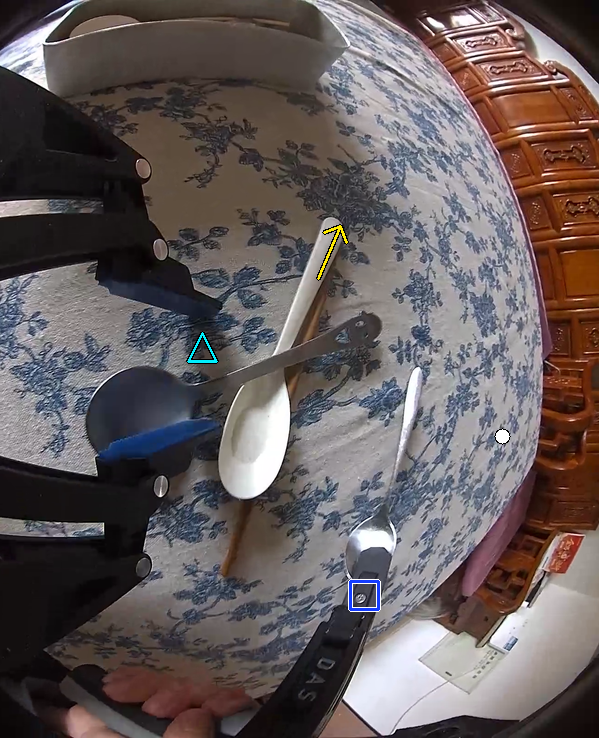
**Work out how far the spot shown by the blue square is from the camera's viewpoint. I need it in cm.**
10.2

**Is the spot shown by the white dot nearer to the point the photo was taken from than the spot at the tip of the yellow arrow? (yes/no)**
no

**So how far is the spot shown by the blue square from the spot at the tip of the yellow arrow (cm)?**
19.9

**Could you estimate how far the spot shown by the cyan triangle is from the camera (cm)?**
12.8

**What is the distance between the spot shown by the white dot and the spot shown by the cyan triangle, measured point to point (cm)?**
38.0

